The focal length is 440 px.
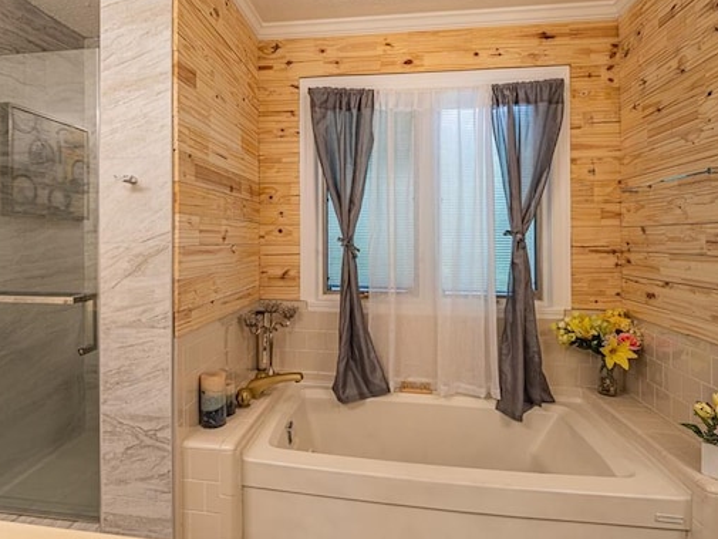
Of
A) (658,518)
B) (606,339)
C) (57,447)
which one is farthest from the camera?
(606,339)

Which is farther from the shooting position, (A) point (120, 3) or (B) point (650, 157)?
(B) point (650, 157)

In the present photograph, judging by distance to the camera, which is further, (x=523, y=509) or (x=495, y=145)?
(x=495, y=145)

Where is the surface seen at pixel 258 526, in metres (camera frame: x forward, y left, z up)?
(1.59, 0.37, -0.94)

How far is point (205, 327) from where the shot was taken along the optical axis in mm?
1687

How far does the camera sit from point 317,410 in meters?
2.27

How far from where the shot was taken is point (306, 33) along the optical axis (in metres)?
2.26

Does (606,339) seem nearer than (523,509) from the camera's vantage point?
No

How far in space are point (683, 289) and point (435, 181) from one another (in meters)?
1.09

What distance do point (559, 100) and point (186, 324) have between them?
1.97 metres

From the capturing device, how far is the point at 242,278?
2.08 metres

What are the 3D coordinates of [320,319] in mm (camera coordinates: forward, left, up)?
(2355, 213, -267)

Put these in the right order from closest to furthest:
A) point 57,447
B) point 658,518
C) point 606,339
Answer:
point 658,518, point 57,447, point 606,339

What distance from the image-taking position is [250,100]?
2.18m

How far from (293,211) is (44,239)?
113 centimetres

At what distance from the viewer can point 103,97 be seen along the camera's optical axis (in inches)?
57.8

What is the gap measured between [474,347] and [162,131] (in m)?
1.69

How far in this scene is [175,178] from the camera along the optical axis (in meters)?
1.45

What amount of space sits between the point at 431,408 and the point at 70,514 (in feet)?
5.24

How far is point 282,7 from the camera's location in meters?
2.10

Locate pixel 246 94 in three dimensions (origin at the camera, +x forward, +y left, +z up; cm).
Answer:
(212, 56, 87)

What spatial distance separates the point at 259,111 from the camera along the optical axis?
2302mm

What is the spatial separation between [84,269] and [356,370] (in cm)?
132
